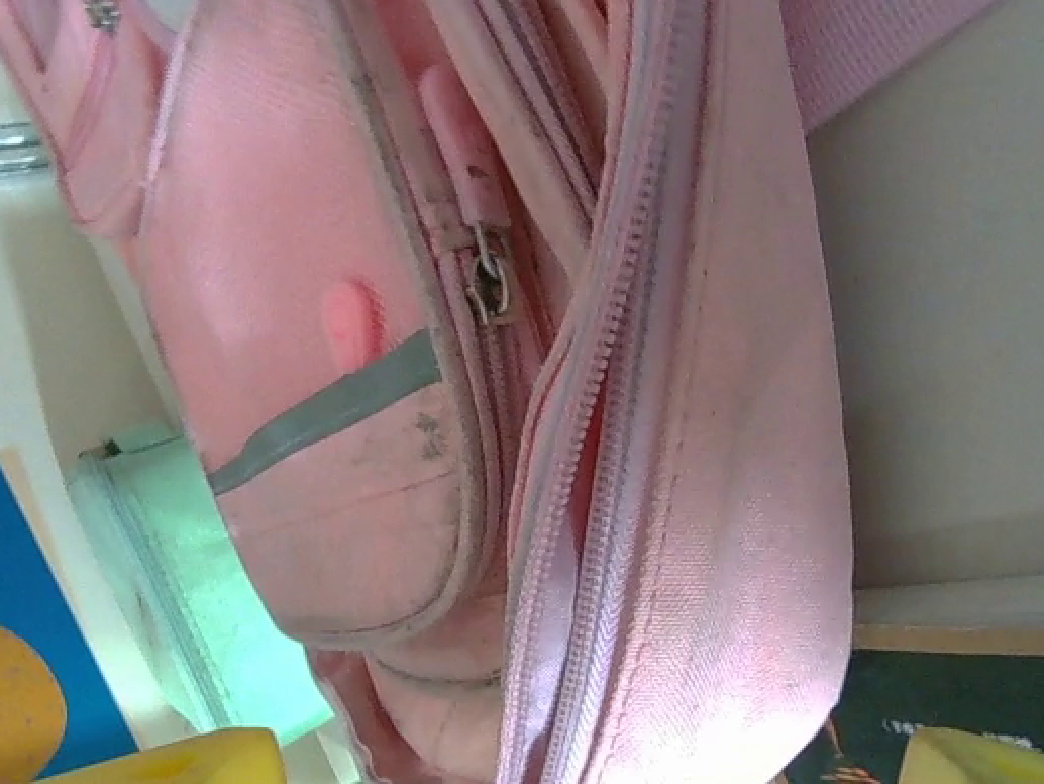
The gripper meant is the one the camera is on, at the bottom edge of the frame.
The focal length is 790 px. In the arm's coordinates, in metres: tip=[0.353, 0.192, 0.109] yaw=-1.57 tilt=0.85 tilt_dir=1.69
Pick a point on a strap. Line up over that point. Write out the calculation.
Strap: pixel (849, 45)
Going straight down, the gripper lands at: (968, 492)
Error right in the image ≈ -0.038 m
Error up in the image ≈ 0.072 m
Image right, in the arm's axes = (cos(yaw), sin(yaw)) = (cos(-1.57), sin(-1.57)) = (0.001, -1.000)
Image up, in the arm's axes = (-sin(yaw), cos(yaw)) = (1.000, 0.001)
Move = error right × image right + error up × image up = -0.038 × (0.001, -1.000) + 0.072 × (1.000, 0.001) = (0.072, 0.038) m
New position = tip + move = (0.353, 0.192) + (0.072, 0.038) = (0.425, 0.230) m
Length of the move = √(0.072² + 0.038²) = 0.081 m
Lined up before moving (within 0.02 m)? 0.081 ≥ 0.02, so no
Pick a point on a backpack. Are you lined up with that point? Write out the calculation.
Backpack: pixel (475, 261)
Going straight down, the gripper lands at: (968, 492)
Error right in the image ≈ -0.068 m
Error up in the image ≈ 0.040 m
Image right, in the arm's axes = (cos(yaw), sin(yaw)) = (cos(-1.57), sin(-1.57)) = (0.001, -1.000)
Image up, in the arm's axes = (-sin(yaw), cos(yaw)) = (1.000, 0.001)
Move = error right × image right + error up × image up = -0.068 × (0.001, -1.000) + 0.040 × (1.000, 0.001) = (0.040, 0.068) m
New position = tip + move = (0.353, 0.192) + (0.040, 0.068) = (0.393, 0.260) m
Length of the move = √(0.040² + 0.068²) = 0.079 m
Lined up (within 0.02 m)? 0.079 ≥ 0.02, so no
